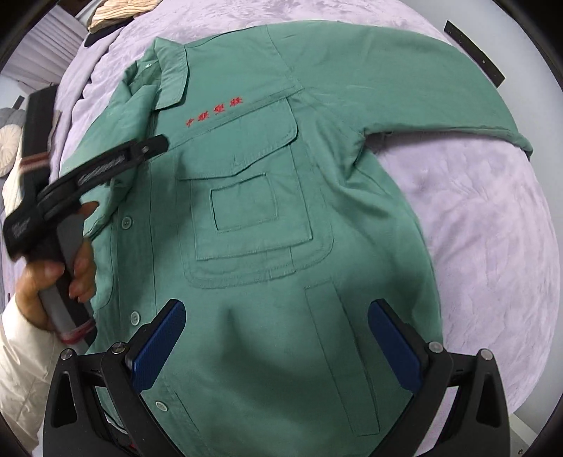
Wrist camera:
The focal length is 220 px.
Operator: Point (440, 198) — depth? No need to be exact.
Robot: Roughly 14 cm
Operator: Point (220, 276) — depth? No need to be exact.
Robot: Roughly 18 cm
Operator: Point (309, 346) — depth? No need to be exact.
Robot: Roughly 15 cm
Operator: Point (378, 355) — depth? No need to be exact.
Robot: Roughly 14 cm
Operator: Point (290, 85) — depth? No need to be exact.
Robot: Roughly 18 cm
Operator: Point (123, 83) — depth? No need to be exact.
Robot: Roughly 22 cm
